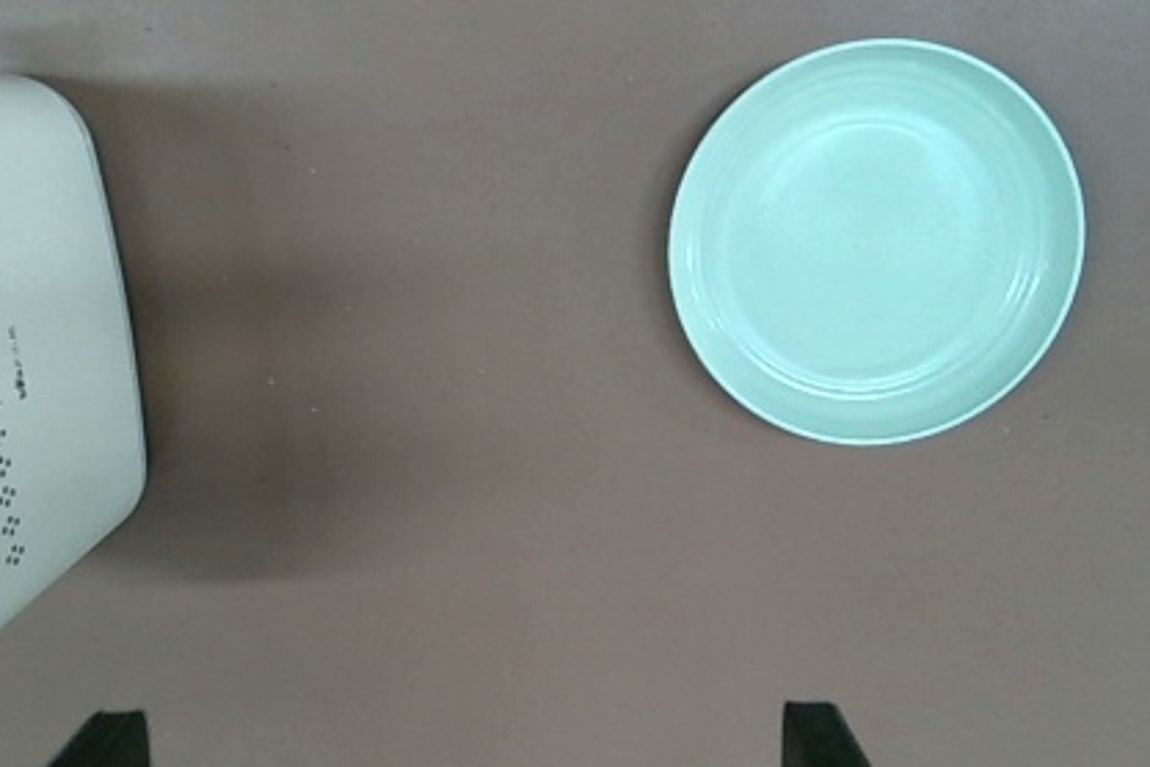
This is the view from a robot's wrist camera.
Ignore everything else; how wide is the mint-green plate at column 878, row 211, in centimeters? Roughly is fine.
20 cm.

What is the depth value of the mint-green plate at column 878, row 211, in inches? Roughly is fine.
21 in.

